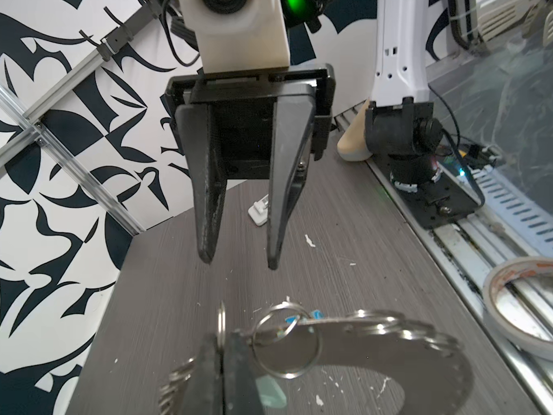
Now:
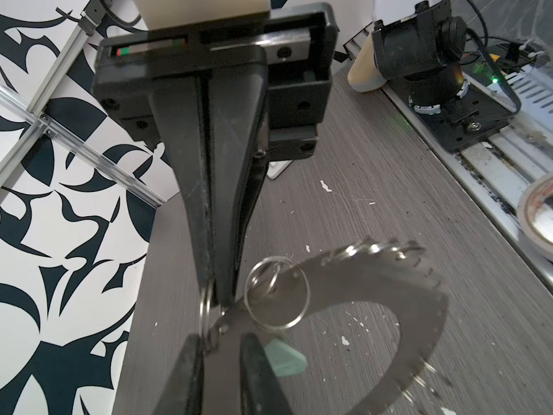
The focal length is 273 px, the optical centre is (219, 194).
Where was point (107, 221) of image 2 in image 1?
[81, 241]
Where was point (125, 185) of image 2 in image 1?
[106, 207]
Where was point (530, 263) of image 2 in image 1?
[493, 341]
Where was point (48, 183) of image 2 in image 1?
[27, 191]
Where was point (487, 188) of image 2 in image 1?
[456, 266]
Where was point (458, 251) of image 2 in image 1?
[429, 321]
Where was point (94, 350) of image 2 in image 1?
[39, 383]
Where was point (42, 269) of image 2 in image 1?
[1, 281]
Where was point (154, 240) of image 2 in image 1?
[125, 268]
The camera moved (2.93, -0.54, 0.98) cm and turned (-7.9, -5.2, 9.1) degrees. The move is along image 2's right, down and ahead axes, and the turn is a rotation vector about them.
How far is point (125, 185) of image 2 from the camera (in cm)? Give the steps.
Same point in image 1: (106, 207)
Lens distortion: small
Corrected for the turn = (106, 207) rotated by (7.9, 5.2, -9.1) degrees = (134, 185)
Parallax in x = 134 - 125 = 9 px, too small to triangulate
Depth ≈ 92.3 cm
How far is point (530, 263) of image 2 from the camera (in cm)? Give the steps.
Same point in image 1: (493, 341)
Lens distortion: small, but non-square pixels can throw off triangulation
Depth ≈ 26.0 cm
